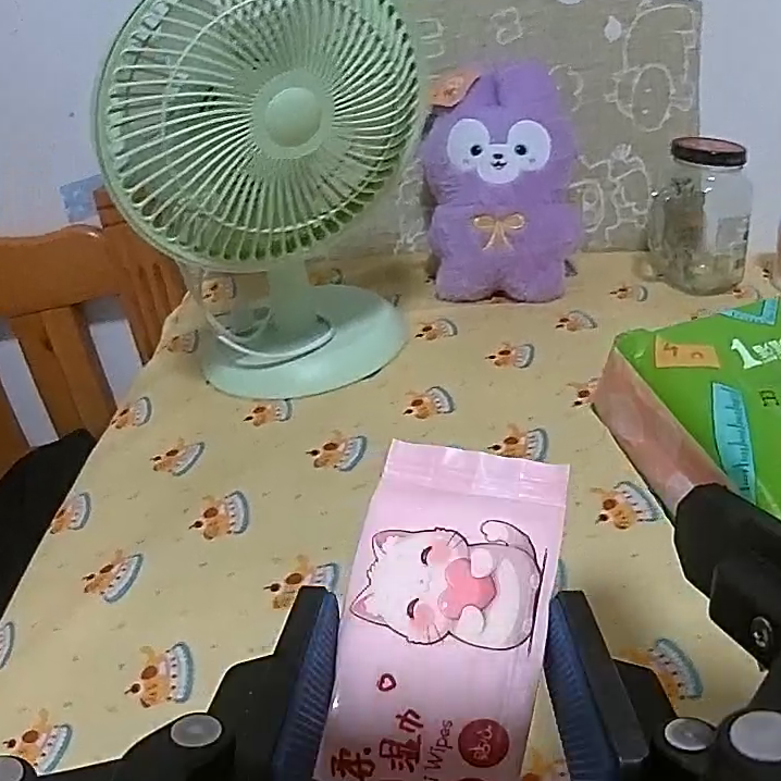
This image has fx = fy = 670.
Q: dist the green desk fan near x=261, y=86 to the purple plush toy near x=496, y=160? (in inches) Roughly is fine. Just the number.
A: 10
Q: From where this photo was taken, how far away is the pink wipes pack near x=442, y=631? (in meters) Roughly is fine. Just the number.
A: 0.12
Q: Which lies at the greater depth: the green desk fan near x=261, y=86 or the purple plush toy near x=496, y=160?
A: purple plush toy
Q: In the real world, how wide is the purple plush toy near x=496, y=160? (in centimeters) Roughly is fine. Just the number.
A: 12
